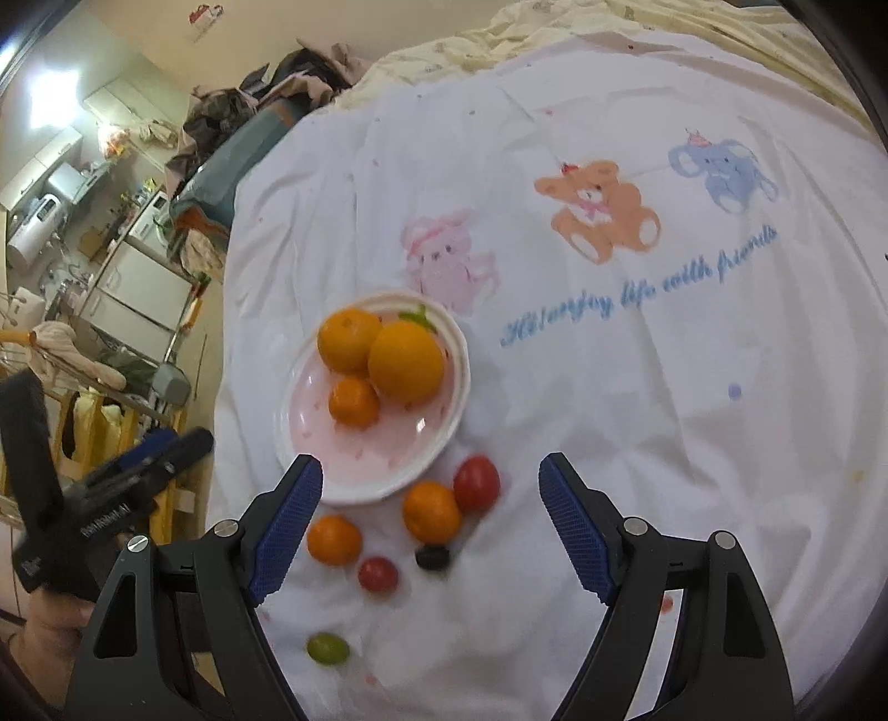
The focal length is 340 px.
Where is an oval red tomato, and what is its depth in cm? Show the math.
Location: (476, 481)
Edge pixels: (453, 484), (500, 484)
Size in the image = 500 − 453 = 47 px
Real size ≈ 3.0 cm
Distance from the camera = focal length × real size / size in the image = 340 × 3.0 / 47 = 21.7 cm
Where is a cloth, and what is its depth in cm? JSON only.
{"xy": [698, 346], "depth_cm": 18.1}
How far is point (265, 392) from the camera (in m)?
0.350
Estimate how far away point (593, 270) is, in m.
0.242
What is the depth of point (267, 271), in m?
0.442
